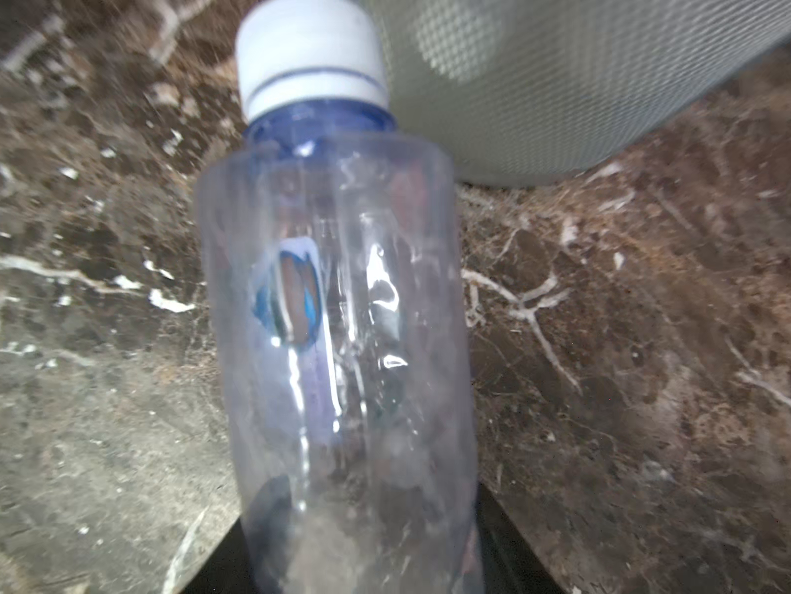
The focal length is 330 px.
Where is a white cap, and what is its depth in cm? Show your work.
Pixel: (307, 44)
Edges: (236, 62), (381, 49)
Span in the image = √((381 - 236)² + (62 - 49)²) = 146 px
Real span ≈ 3.0 cm
Depth = focal length · real span / span in the image = 330 · 3.0 / 146 = 6.8 cm
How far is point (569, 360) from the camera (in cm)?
17.1
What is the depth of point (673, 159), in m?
0.191
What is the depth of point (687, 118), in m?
0.196
